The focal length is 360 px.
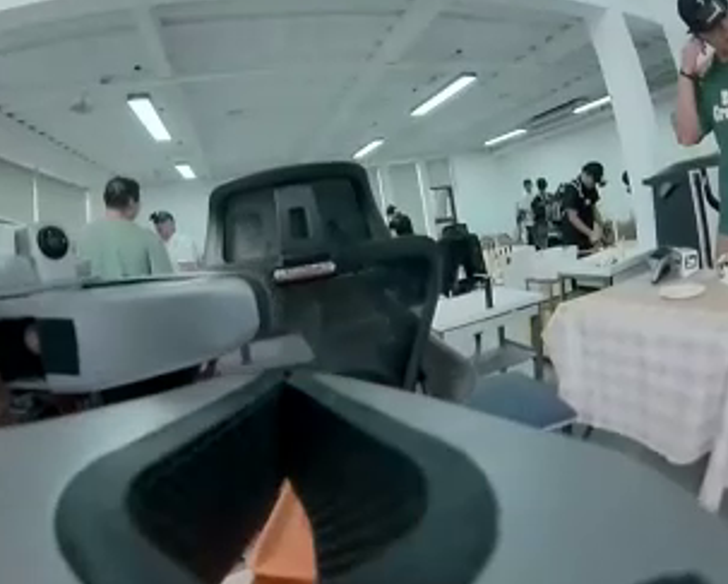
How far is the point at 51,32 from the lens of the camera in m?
1.403

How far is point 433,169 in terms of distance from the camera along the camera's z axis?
5.072 metres

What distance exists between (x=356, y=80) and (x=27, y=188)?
3814mm

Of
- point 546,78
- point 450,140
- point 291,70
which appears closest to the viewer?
point 291,70

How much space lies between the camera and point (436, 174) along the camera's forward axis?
510.6 cm

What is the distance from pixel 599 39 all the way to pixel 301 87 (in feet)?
8.969

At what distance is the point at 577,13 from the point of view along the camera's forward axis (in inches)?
82.91

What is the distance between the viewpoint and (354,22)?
7.469 ft

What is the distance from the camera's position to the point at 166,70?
7.144ft

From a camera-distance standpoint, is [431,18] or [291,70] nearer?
[431,18]

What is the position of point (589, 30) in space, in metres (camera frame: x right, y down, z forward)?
(1.908, -1.922, 2.233)

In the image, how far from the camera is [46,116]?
94.55 inches

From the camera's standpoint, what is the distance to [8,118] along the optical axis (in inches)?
86.47

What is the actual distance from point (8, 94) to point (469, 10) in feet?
13.190

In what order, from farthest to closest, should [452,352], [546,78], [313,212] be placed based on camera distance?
[546,78] > [452,352] > [313,212]

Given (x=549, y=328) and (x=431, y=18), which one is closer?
(x=549, y=328)

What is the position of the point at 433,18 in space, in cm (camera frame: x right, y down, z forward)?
(59.3, -194.9, 217.7)

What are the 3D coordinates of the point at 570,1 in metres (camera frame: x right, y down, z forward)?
(1.595, -1.937, 1.946)

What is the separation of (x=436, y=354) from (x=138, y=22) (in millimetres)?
2317

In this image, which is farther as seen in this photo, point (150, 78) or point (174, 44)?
point (150, 78)

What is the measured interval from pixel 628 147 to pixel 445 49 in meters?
1.821

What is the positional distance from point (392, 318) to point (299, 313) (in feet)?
0.588

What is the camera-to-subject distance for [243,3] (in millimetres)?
1784
